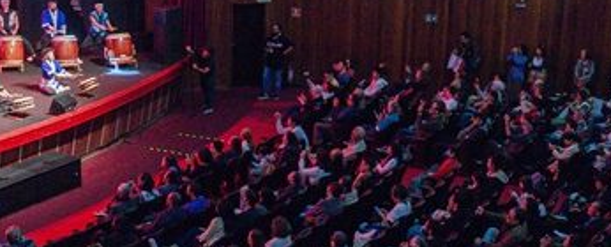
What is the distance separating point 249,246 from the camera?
10.0 meters

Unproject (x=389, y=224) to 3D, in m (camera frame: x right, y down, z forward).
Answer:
(0.79, 0.96, 10.78)

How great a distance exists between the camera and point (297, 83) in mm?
21013

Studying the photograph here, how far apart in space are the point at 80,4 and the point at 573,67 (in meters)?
8.42

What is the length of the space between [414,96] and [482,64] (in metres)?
3.93

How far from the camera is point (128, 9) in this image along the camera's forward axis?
66.2ft

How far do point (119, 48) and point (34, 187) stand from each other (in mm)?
4459

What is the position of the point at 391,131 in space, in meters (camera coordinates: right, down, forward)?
(1.13, 0.10, 15.16)

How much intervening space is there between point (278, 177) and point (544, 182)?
290cm

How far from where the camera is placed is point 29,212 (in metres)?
13.2

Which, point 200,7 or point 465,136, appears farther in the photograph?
point 200,7

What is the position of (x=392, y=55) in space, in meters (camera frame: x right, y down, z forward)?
(1.56, -1.22, 20.34)

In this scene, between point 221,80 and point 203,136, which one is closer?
point 203,136

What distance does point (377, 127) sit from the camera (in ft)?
49.6

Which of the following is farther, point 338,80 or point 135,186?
point 338,80

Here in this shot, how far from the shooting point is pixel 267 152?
13.7m

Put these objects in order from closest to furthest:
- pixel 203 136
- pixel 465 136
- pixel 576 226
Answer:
1. pixel 576 226
2. pixel 465 136
3. pixel 203 136

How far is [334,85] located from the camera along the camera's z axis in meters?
16.7

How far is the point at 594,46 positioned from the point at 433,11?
2743mm

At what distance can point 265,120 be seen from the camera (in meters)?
18.1

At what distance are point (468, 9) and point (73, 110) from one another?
7.87 m

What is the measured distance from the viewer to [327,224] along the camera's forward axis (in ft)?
35.7

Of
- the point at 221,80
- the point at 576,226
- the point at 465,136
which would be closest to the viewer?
the point at 576,226
